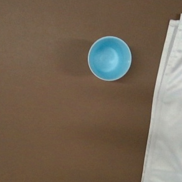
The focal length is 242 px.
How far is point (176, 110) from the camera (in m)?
0.521
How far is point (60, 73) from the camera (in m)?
0.515
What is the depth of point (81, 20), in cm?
49.6
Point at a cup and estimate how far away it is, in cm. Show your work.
Position in the image: (109, 58)
Edge pixels: (88, 51), (130, 65)
Apparent size = √((130 − 88)² + (65 − 51)²) = 44 px
Real size ≈ 8.3 cm
Depth = focal length × real size / apparent size = 242 × 8.3 / 44 = 45.7 cm
